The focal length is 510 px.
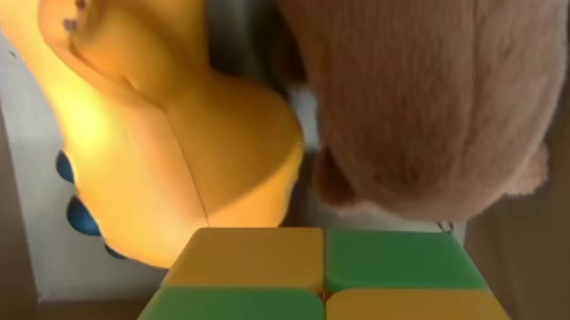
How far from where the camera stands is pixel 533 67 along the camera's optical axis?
0.10 meters

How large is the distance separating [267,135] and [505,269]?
9.4 cm

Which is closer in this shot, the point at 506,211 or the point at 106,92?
the point at 106,92

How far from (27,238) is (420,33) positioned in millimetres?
182

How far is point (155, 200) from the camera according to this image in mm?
141

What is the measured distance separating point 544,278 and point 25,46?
151mm

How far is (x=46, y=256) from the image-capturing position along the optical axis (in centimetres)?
21.4

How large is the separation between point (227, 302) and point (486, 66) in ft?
0.22

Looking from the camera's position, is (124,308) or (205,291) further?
(124,308)

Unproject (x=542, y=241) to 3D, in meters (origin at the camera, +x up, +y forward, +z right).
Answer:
(-0.024, 0.141, 0.075)

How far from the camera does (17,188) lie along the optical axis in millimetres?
205

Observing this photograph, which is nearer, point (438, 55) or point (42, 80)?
point (438, 55)

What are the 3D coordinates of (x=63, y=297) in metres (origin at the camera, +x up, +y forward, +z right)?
(-0.058, 0.220, -0.093)

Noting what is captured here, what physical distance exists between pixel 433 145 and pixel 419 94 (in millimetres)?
12

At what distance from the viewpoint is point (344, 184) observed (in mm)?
138

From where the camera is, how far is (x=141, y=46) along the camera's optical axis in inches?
4.50

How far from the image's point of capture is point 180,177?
14.0cm

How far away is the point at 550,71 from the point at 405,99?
3.2 centimetres

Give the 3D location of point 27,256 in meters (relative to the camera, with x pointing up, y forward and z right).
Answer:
(-0.039, 0.212, -0.103)

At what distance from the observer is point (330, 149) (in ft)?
0.45

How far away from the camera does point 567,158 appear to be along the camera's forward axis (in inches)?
5.00

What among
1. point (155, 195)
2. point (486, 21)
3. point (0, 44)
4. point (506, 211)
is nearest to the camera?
point (486, 21)

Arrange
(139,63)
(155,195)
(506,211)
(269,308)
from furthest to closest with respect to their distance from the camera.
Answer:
(506,211), (155,195), (139,63), (269,308)
